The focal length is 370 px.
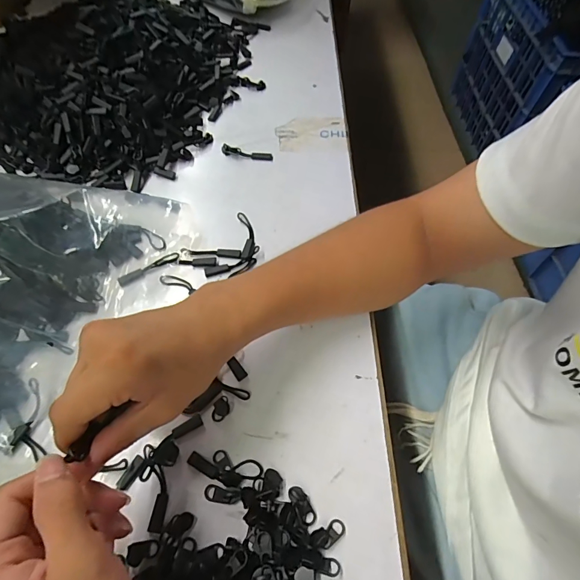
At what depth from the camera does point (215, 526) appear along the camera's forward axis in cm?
26.0

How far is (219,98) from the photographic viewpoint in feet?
1.586

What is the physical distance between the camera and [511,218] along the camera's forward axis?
0.257 meters

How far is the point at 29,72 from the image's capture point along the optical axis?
0.440m

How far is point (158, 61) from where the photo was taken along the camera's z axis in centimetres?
46.2

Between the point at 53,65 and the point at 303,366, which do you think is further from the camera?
the point at 53,65

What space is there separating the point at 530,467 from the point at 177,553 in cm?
25.5

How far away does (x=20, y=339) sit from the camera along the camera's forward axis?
1.057 feet

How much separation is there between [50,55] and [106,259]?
0.919 feet

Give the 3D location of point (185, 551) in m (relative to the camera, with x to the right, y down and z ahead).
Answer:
(-0.071, 0.178, 0.253)

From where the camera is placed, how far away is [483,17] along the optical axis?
1449 mm

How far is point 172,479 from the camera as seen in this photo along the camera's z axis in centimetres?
27.4

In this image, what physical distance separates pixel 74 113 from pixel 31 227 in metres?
0.198

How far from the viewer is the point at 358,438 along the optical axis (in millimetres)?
290

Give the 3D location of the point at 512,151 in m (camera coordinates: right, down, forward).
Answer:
(0.150, -0.093, 0.251)

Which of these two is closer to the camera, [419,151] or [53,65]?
[53,65]

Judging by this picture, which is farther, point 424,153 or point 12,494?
point 424,153

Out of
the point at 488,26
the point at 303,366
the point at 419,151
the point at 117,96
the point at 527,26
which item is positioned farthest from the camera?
the point at 419,151

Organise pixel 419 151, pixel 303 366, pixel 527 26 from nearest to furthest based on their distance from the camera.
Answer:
pixel 303 366 → pixel 527 26 → pixel 419 151

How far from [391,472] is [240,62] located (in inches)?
21.38

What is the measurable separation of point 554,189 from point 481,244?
0.064 metres

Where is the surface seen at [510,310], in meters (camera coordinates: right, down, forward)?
(0.247, 0.023, 0.416)

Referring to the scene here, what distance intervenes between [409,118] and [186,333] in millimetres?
1802
